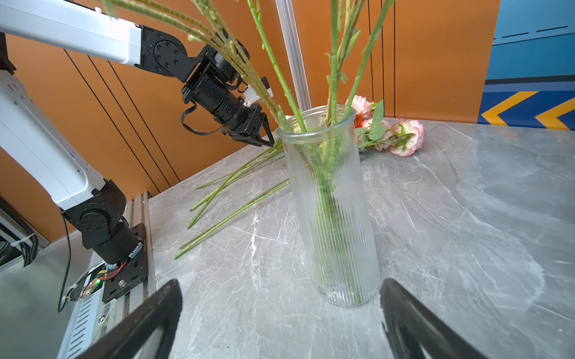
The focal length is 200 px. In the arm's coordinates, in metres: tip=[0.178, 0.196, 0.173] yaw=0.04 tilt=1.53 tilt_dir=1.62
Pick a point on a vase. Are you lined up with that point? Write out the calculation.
Vase: pixel (322, 155)
Where the gripper would land, going straight down: below the image
Gap right in the image ~ 0.041 m
Gap up in the image ~ 0.087 m
Image right, in the arm's axes = (cos(yaw), sin(yaw)) = (cos(0.04), sin(0.04)) = (0.999, 0.040)
Image up, in the arm's axes = (-sin(yaw), cos(yaw)) = (-0.040, 0.999)
Move = gap right * image right + gap up * image up = 0.041 * (0.999, 0.040) + 0.087 * (-0.040, 0.999) = (0.037, 0.089) m
New position = tip + move = (0.178, 0.196) + (0.037, 0.089) = (0.215, 0.285) m
Distance to move = sqrt(0.037**2 + 0.089**2) = 0.096 m
Lined up (within 0.02 m)? 0.096 >= 0.02, so no
